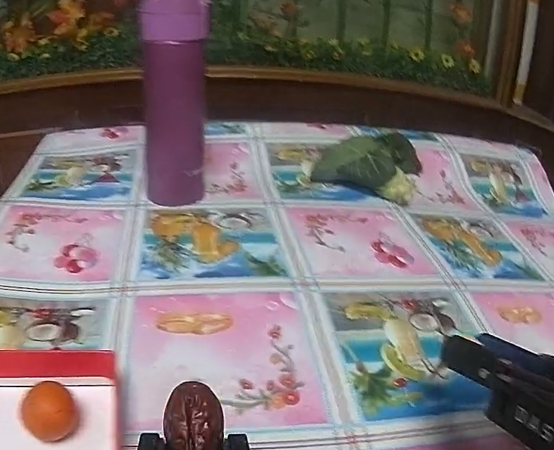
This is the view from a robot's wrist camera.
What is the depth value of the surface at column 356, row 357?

31.8 centimeters.

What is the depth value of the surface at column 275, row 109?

137.2 centimeters.

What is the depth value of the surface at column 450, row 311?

37.7 centimeters.

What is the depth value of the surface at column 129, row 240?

42.0 centimeters.

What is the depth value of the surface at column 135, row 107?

129.5 centimeters.

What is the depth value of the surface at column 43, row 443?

21.2 centimeters.

